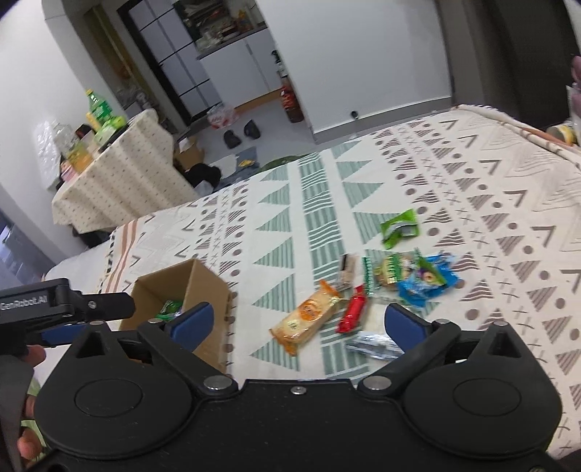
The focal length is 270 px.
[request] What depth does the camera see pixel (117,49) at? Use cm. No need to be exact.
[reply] Close to 203 cm.
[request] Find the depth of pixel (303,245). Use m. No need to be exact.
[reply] I'd say 0.45 m.
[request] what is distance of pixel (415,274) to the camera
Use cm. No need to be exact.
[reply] It's roughly 30 cm from the lens.
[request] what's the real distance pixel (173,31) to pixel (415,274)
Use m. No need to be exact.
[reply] 3.35 m
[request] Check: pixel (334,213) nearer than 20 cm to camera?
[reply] No
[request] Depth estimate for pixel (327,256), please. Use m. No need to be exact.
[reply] That's 0.41 m.
